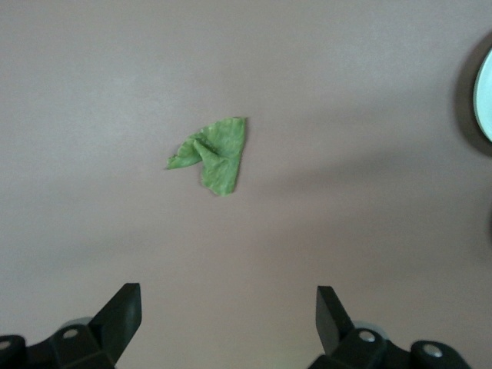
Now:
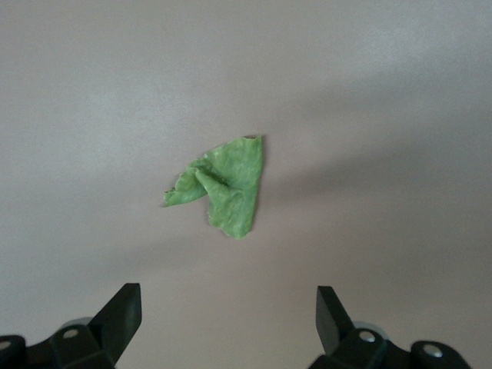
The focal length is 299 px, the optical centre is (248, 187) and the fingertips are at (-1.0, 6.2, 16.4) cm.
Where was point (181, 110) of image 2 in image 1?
[185, 94]
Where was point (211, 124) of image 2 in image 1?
[207, 107]
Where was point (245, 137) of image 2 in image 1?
[233, 117]
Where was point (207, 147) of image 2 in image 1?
[203, 124]
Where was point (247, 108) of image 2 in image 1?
[235, 96]
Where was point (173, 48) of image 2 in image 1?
[181, 47]
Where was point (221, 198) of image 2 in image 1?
[212, 163]
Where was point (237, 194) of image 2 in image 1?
[224, 161]
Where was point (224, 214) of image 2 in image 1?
[213, 176]
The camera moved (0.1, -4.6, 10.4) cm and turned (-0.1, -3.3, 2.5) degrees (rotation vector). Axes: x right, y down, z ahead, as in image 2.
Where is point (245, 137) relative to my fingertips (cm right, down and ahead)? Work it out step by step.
Same point in image 1: (233, 117)
Lens distortion: small
Corrected for the turn = (233, 117) rotated by (0.1, 3.3, -2.5) degrees = (247, 117)
Parallax in y = 117 - 137 = -20 px
Pixels from centre = 117 - 187 = -70 px
Depth = (focal length × move down - pixels from centre × move ahead) / parallax = (299 × (-4.6) - (-70) × 10.4) / (-20) = (-1375.4 - (-728)) / (-20) = -647.4 / (-20) = 32.4 cm
Right of the camera = (x - centre x) × depth / focal length = (245 - 248) × 32.4 / 299 = -0.3 cm
Down from the camera = (y - centre y) × depth / focal length = (137 - 187) × 32.4 / 299 = -5.4 cm
From the fingertips = (right, down, depth) - fingertips = (-0.3, -5.4, 32.4) - (-1.0, 6.2, 16.4) = (0.7, -11.6, 16.0) cm
Between the fingers? no
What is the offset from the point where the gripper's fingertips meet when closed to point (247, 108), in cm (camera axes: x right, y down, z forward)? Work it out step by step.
Same point in image 1: (235, 96)
Lens distortion: small, but the parallax is too slight for a reliable depth
Estimated depth ≈ 32.0 cm
Right of the camera = (x - centre x) × depth / focal length = (247 - 248) × 32.0 / 299 = -0.1 cm
Down from the camera = (y - centre y) × depth / focal length = (108 - 187) × 32.0 / 299 = -8.5 cm
From the fingertips = (right, down, depth) - fingertips = (-0.1, -8.5, 32.0) - (-1.0, 6.2, 16.4) = (0.9, -14.7, 15.6) cm
Between the fingers? no
